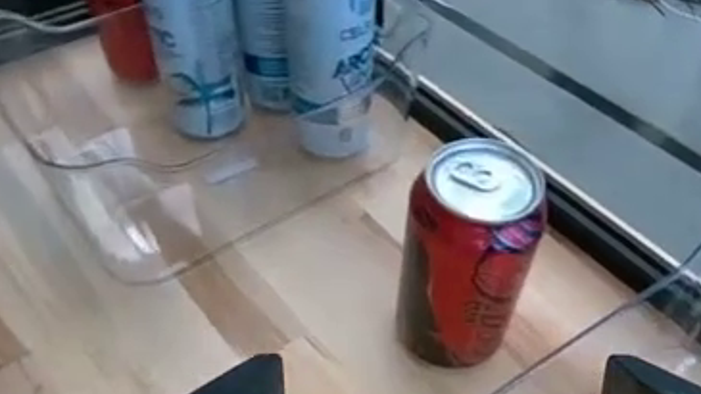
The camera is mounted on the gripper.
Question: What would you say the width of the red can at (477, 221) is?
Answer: I'd say 6.2 cm.

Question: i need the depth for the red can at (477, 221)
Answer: About 27.1 cm.

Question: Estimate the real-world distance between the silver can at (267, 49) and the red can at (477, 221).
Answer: Close to 25.0 cm.

